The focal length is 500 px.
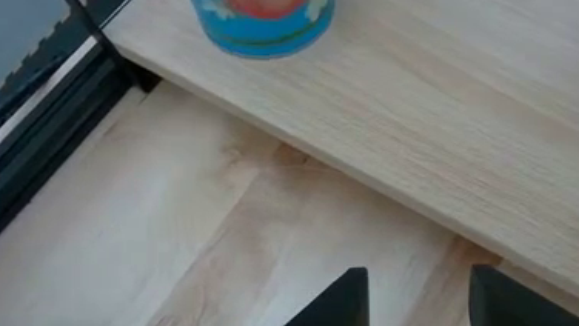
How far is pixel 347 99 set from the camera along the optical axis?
231mm

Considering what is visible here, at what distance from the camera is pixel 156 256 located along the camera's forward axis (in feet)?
0.85

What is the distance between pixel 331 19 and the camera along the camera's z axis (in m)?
0.25

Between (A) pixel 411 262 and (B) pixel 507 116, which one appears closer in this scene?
(B) pixel 507 116

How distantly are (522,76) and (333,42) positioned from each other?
0.301 feet

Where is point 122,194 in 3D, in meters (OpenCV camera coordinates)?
(-0.086, 0.017, 0.279)

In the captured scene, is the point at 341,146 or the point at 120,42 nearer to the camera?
the point at 341,146

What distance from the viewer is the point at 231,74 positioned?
0.25 m

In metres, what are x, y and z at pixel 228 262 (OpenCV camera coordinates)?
(-0.029, 0.050, 0.253)

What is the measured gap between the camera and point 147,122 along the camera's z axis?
29.7cm

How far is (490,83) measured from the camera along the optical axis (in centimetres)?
22.3

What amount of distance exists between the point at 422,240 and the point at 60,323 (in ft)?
0.59

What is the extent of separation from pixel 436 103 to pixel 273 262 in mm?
110

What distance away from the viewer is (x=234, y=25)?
23.1 cm

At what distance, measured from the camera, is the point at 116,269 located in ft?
0.86

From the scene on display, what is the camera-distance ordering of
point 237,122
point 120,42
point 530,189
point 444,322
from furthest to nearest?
point 237,122 > point 120,42 > point 444,322 > point 530,189

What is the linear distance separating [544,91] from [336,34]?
103 mm

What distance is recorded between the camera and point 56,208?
282 mm

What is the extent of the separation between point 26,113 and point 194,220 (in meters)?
0.10

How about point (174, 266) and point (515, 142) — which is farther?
point (174, 266)

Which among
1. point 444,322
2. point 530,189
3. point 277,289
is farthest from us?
point 277,289

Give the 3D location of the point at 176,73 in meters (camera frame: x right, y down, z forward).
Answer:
(-0.052, -0.042, 0.253)

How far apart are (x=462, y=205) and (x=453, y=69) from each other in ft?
0.22
